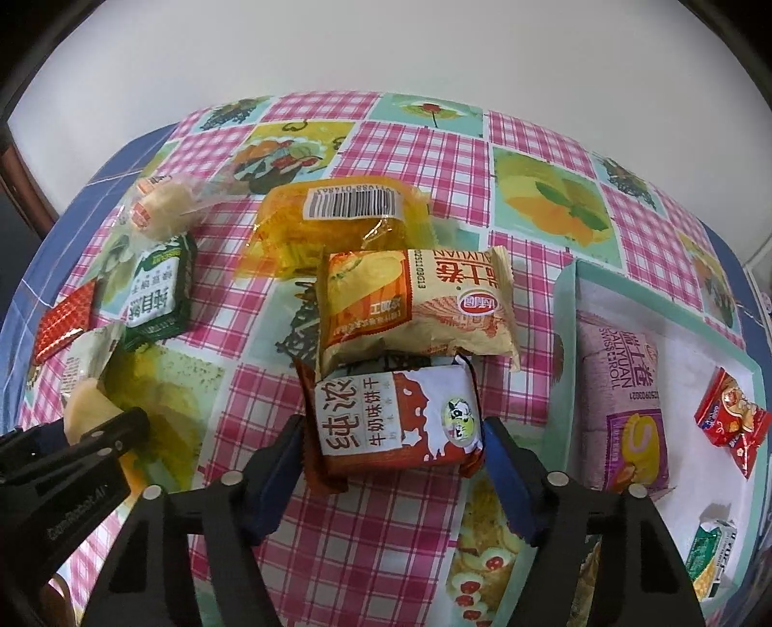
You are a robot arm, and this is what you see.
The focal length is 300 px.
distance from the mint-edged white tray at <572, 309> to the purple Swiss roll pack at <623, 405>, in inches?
Around 2.1 in

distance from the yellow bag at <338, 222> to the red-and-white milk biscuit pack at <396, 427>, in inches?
Around 3.8 in

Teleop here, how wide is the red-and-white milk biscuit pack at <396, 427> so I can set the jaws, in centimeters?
Around 3.8 cm

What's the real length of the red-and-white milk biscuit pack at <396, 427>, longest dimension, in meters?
Around 0.063 m

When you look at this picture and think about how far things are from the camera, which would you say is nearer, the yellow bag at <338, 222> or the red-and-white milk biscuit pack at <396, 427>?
The red-and-white milk biscuit pack

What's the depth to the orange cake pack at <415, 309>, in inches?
Around 4.5 in

